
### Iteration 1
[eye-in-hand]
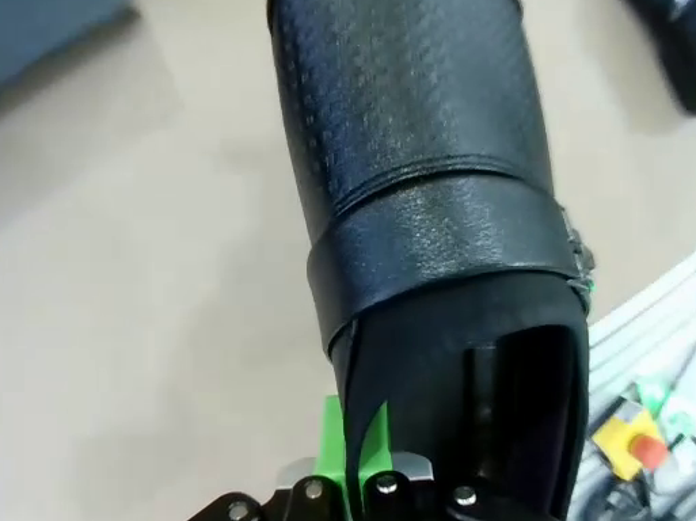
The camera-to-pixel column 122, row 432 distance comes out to 0.32 metres.
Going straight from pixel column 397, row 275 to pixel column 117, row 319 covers 0.28 metres.

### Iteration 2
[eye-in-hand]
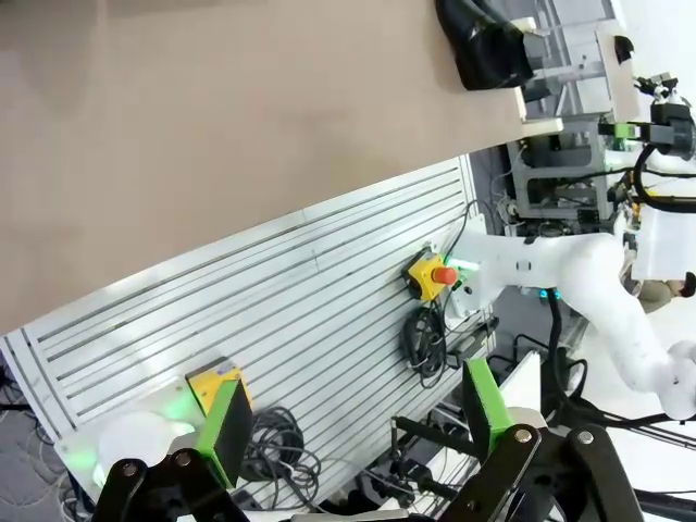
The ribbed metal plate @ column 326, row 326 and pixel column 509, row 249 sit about 0.43 metres from each other.

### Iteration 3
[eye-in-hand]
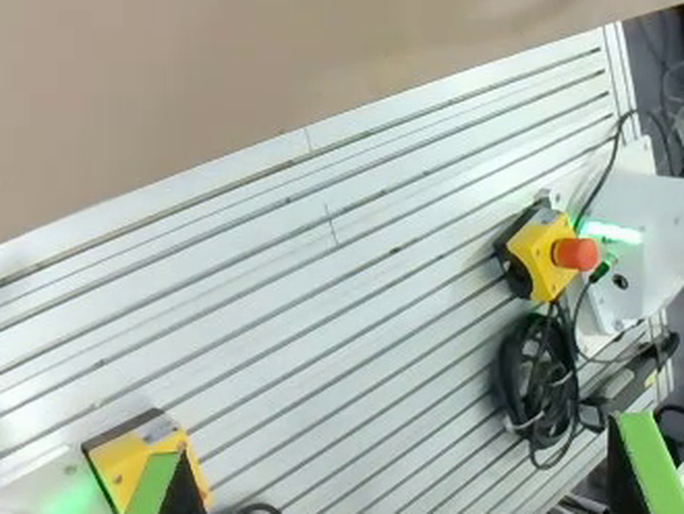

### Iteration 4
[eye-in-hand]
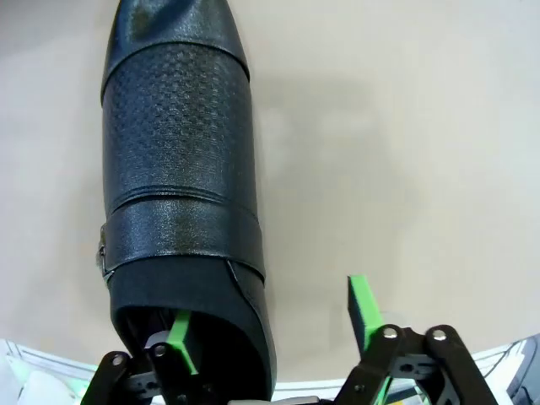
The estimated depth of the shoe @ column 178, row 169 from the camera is 0.11 metres.
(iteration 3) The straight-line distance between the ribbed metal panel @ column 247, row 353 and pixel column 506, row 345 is 0.32 metres.
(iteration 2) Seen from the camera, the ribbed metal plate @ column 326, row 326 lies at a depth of 0.73 metres.
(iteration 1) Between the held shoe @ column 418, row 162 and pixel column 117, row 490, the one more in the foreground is the held shoe @ column 418, row 162.
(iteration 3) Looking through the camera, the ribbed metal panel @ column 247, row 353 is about 0.66 metres away.
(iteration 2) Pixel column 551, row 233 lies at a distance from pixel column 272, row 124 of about 2.61 metres.
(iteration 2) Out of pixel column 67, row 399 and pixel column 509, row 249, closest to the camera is pixel column 67, row 399.
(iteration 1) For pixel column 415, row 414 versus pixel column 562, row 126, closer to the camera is pixel column 415, row 414.
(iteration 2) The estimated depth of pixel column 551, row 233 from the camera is 2.58 metres.
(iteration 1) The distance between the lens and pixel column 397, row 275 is 0.09 metres.
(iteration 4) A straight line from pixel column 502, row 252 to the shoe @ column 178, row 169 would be 0.25 metres long.
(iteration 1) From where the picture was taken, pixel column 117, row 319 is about 0.31 metres away.
